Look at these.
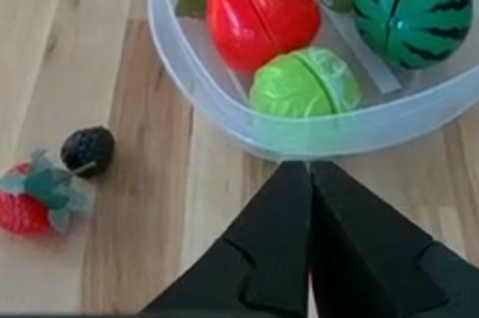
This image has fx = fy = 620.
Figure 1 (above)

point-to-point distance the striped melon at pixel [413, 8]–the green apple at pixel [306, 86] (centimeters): 6.7
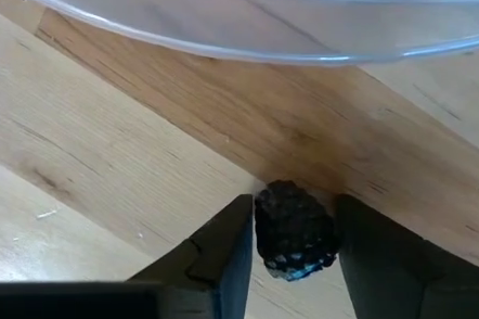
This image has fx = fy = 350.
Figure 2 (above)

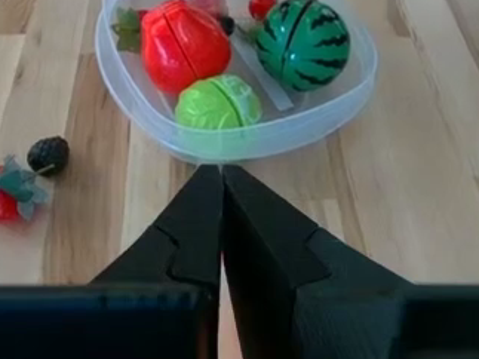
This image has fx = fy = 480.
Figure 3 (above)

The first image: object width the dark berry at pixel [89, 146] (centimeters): 2.5
